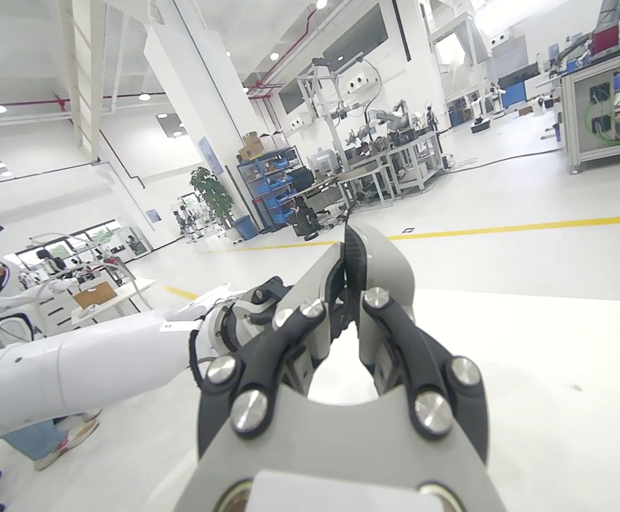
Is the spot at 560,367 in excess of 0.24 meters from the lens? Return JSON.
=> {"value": true}
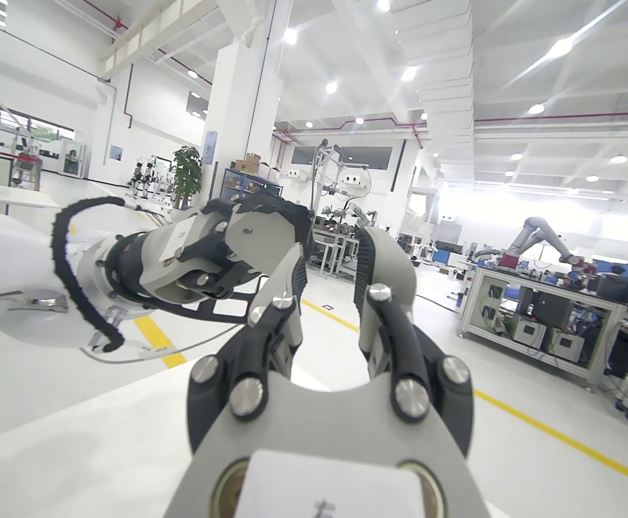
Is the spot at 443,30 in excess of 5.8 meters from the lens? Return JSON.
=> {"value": false}
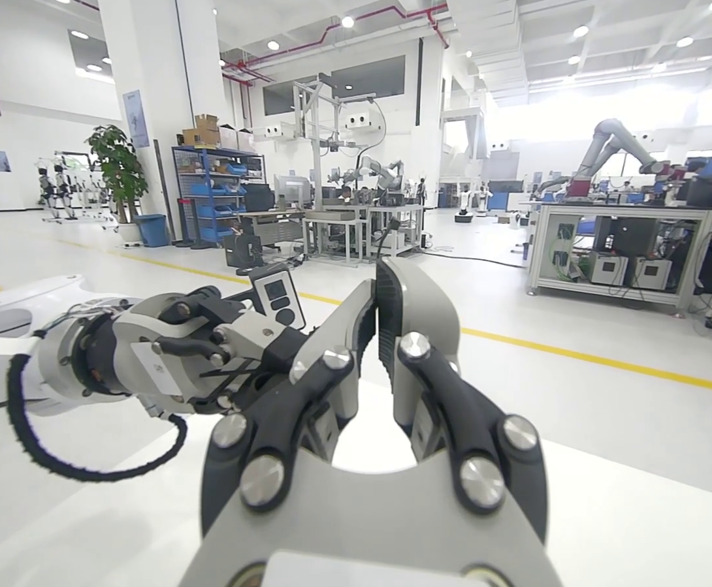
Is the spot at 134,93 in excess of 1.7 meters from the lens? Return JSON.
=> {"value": true}
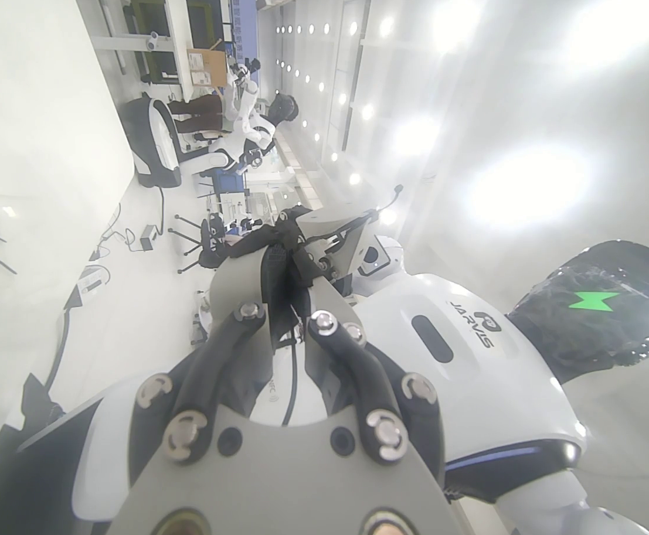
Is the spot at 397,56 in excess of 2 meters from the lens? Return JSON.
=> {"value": true}
